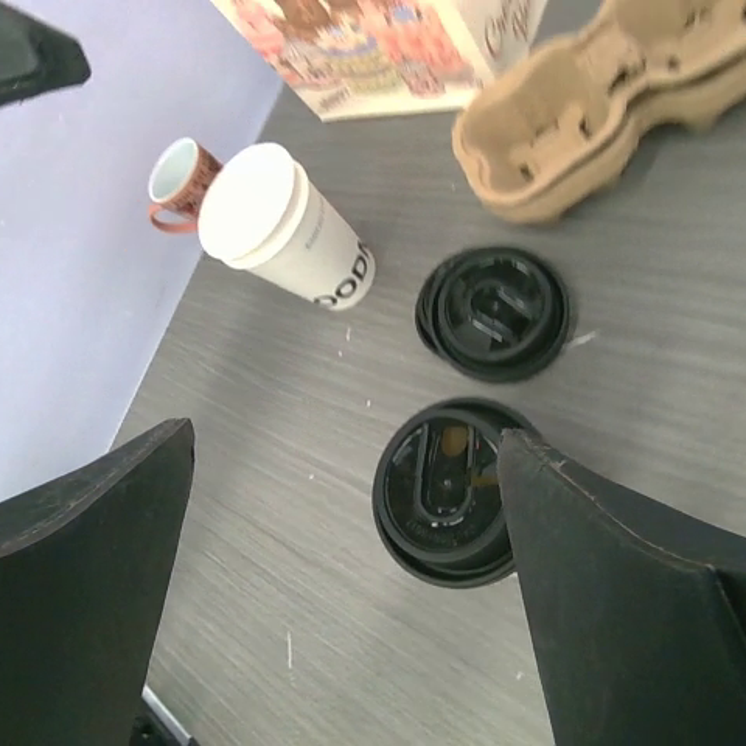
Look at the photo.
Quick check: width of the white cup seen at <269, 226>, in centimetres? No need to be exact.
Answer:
8
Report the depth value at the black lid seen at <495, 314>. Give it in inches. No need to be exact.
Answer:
15
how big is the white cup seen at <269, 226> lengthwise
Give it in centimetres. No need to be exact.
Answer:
14
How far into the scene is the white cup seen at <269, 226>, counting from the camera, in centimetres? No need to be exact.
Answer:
40
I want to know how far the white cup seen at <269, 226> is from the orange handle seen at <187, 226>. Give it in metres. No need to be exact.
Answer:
0.26
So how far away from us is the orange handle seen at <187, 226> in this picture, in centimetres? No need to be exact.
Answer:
63
